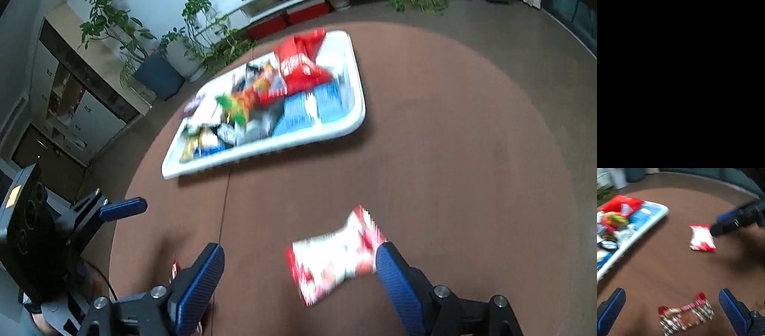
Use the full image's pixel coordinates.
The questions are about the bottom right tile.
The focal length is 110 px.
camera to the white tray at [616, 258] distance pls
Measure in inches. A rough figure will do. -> roughly 7 inches
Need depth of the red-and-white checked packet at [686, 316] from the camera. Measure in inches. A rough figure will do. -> roughly 6 inches
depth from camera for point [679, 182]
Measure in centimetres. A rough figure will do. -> roughly 180 centimetres
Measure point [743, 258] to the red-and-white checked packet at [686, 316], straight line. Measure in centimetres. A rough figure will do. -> roughly 16 centimetres
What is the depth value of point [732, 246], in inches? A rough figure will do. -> roughly 9 inches
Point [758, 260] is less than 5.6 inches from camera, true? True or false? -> false
